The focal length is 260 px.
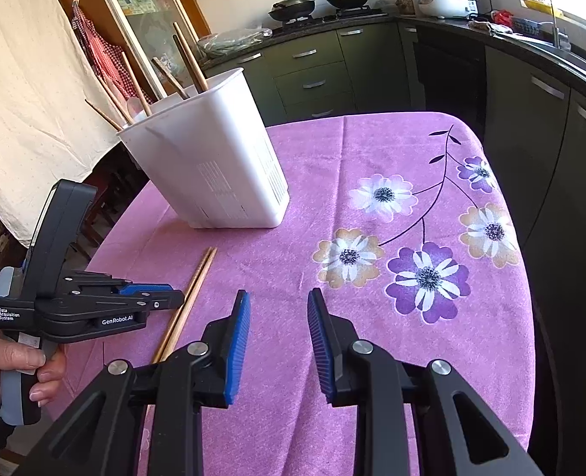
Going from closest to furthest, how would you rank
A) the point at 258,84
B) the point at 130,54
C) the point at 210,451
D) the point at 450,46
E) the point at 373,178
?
the point at 210,451
the point at 373,178
the point at 450,46
the point at 130,54
the point at 258,84

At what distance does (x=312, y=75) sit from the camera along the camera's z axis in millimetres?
1446

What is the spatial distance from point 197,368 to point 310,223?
0.214 m

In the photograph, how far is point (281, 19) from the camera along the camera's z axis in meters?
1.332

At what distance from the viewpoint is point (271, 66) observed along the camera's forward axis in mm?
1402

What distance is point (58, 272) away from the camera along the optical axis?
0.393 ft

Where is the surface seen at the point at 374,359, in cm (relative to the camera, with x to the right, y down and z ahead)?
(2.6, 3.8, 7.3)

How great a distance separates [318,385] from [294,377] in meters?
0.020

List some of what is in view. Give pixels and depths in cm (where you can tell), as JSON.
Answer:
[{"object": "holder", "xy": [218, 167], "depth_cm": 22.4}, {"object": "cream cloth", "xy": [8, 94]}, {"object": "table", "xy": [470, 360], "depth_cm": 14.0}]

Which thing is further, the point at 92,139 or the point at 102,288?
the point at 92,139

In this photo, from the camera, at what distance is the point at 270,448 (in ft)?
0.462

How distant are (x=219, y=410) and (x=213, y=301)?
106 millimetres

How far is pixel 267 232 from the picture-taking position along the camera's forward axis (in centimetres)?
28.2

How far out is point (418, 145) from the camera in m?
0.305

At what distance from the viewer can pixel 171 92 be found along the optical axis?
3.541 ft

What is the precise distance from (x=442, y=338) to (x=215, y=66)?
70.52 inches

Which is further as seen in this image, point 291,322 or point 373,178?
point 373,178

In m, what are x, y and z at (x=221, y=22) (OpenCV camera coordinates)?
(-0.530, -1.705, 1.503)
